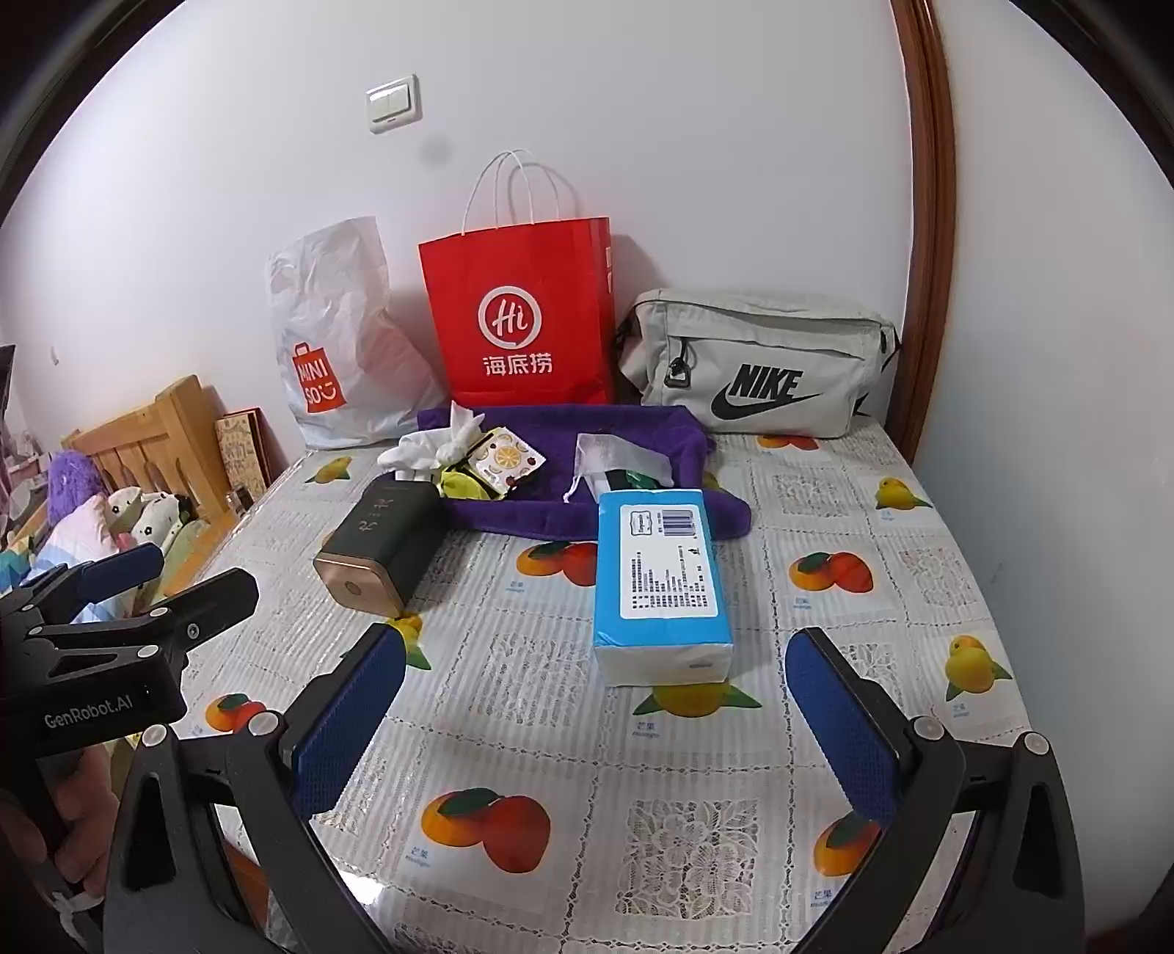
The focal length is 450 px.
To get to the spot where the blue tissue pack at (x=662, y=627) is, the purple cloth at (x=536, y=511) should go, by the camera's axes, 10 cm to the right, 7 cm down and 14 cm back.
the blue tissue pack is the destination; in depth from the camera, the white pouch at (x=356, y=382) goes closer
Toward the blue tissue pack, the white pouch must move in the image in this vertical direction: down.
